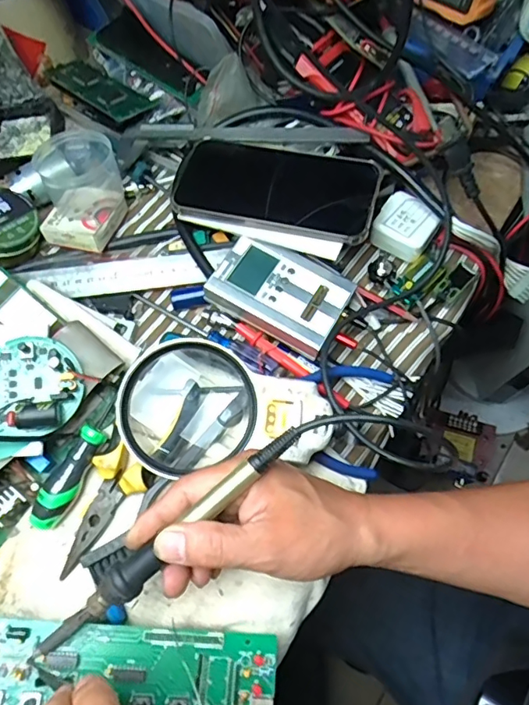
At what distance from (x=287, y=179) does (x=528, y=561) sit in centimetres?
34.6

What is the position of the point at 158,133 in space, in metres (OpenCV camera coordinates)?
(-0.095, -0.197, 0.465)

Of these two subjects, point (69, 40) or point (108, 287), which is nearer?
point (108, 287)

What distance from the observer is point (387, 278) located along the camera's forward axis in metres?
0.431

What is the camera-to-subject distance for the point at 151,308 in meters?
0.444

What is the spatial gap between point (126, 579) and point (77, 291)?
0.243 meters

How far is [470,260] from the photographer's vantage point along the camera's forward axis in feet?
1.478

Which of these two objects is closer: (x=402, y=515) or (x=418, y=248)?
(x=402, y=515)

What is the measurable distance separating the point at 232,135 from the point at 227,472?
293 mm

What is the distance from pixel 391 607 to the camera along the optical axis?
0.490m

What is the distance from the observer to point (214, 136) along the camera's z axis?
0.444m

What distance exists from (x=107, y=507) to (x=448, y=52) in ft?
1.500

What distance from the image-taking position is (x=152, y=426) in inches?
15.89

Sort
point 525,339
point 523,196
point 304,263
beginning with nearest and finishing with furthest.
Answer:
point 304,263 → point 523,196 → point 525,339

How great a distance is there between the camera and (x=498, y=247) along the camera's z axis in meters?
0.440

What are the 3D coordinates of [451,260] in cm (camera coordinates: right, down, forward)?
(16.6, -8.1, 46.0)

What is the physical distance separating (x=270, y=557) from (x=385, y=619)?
0.270 m

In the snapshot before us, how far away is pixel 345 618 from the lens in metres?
0.513

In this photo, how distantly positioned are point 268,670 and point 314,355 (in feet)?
0.709

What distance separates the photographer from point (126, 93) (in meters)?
0.483

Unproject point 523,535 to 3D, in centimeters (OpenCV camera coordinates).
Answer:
(16.1, 11.3, 32.1)

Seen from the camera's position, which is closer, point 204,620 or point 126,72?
point 204,620

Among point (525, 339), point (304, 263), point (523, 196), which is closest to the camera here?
point (304, 263)
